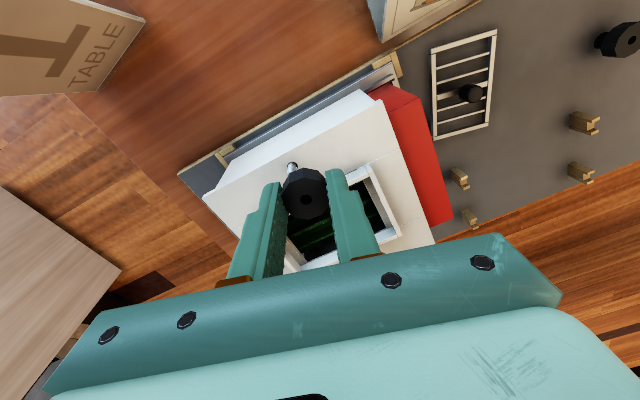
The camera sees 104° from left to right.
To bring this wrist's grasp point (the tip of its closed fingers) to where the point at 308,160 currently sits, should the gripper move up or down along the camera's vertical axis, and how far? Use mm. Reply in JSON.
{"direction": "up", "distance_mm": 23}

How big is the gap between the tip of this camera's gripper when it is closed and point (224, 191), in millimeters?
80

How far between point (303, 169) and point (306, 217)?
0.093 ft

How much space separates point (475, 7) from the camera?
227mm

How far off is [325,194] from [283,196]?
0.077 feet

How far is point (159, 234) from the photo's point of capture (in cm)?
121.4

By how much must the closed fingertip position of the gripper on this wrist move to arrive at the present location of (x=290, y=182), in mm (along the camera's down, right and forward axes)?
(-3, -8, -17)

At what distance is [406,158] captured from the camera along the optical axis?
0.653 feet

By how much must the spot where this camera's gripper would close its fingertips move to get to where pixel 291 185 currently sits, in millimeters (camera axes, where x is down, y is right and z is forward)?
(-2, -7, -16)

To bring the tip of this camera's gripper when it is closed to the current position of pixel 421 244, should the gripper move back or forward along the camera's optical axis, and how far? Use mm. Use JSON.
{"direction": "forward", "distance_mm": 88}

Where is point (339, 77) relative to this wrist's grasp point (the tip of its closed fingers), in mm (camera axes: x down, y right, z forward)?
(-122, 29, 109)

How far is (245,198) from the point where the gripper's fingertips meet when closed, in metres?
0.07

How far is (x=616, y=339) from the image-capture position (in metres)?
2.07

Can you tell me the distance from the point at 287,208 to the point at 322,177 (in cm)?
2.7

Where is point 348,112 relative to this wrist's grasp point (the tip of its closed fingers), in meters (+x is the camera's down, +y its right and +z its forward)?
(-0.066, 0.032, 0.053)

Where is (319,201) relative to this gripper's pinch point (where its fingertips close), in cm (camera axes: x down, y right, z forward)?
(0.7, 0.8, -1.0)

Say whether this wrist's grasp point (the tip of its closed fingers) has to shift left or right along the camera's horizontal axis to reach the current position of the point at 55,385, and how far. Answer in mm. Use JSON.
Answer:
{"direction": "left", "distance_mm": 49}

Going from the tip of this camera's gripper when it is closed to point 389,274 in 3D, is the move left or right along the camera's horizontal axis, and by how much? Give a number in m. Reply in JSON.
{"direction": "right", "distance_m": 0.025}

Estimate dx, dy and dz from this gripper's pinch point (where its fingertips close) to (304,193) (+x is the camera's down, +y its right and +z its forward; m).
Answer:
(0.002, 0.000, -0.013)

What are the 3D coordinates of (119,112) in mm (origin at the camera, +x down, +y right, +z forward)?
(-93, -212, 266)
